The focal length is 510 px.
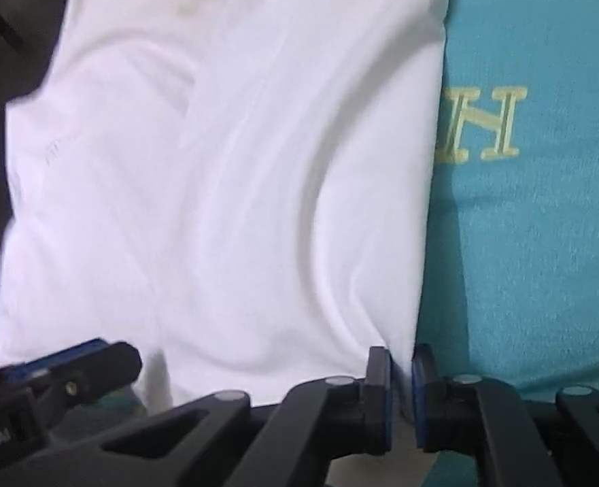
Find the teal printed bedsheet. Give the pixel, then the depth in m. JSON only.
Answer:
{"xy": [583, 198], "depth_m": 0.204}

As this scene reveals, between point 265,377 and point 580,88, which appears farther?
point 580,88

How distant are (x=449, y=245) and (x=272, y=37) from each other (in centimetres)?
16.7

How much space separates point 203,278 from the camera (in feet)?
0.733

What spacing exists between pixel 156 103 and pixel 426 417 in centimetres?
28.5

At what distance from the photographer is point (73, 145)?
0.334m

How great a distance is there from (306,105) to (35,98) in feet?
0.931

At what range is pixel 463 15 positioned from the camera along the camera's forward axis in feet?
0.865

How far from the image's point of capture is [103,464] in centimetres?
6.8

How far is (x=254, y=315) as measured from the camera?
0.192 meters

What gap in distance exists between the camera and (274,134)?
246mm

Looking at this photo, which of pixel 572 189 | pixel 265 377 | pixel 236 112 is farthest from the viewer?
pixel 236 112

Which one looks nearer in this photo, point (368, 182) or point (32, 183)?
point (368, 182)

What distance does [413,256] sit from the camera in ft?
0.554

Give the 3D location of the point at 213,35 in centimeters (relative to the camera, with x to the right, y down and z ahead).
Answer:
(-6.2, -13.9, 31.9)

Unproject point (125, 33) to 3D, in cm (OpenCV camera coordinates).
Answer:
(-14.4, -16.2, 36.1)

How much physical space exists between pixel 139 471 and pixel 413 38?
24.2 centimetres

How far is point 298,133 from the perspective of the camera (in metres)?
0.238
